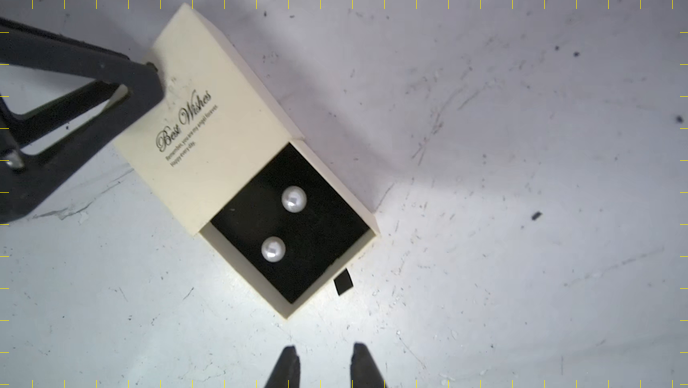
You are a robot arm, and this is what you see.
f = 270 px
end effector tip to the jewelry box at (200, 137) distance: 4.6 inches.
